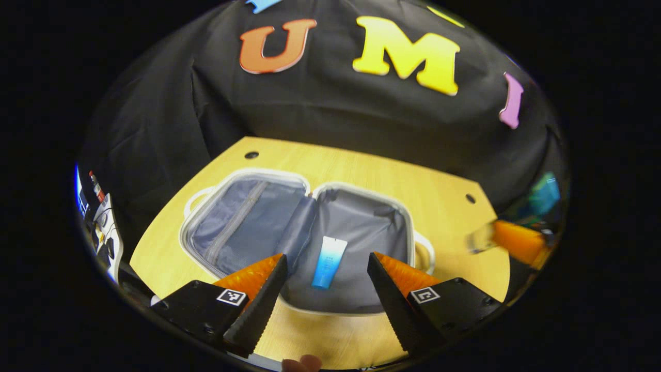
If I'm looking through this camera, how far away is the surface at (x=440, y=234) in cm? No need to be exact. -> That's 34 cm.
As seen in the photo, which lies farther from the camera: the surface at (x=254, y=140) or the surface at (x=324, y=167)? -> The surface at (x=254, y=140).
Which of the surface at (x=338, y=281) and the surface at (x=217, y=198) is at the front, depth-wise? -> The surface at (x=338, y=281), I think.
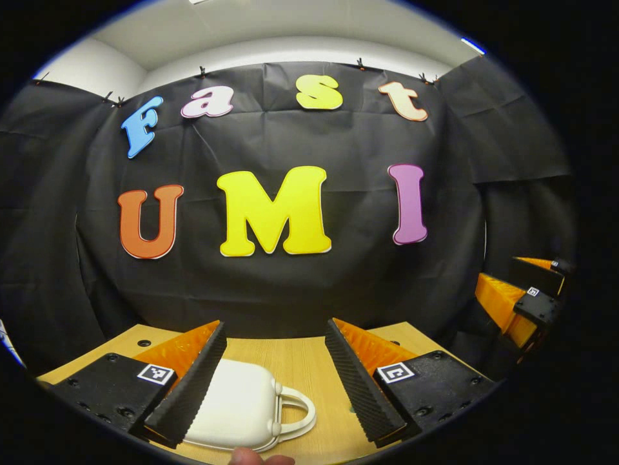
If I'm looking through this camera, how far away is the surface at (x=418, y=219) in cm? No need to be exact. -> That's 63 cm.
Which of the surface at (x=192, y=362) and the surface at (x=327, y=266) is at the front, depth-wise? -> The surface at (x=192, y=362), I think.
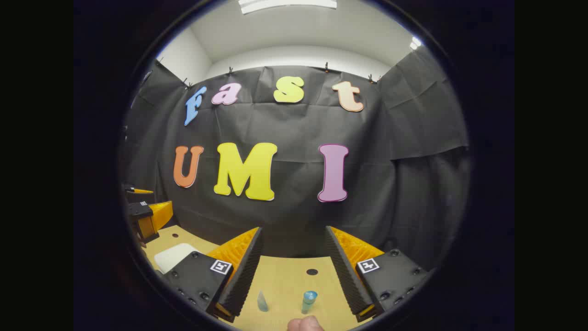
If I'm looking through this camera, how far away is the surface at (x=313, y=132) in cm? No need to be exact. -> That's 76 cm.
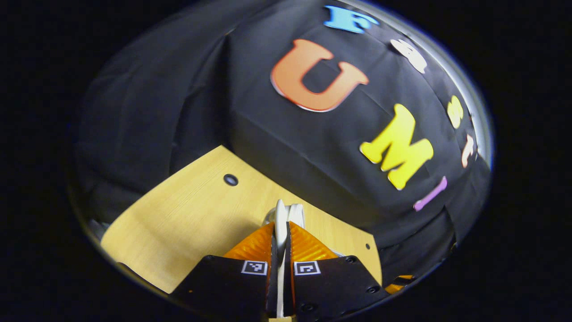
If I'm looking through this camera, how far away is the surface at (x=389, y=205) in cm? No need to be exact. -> That's 56 cm.
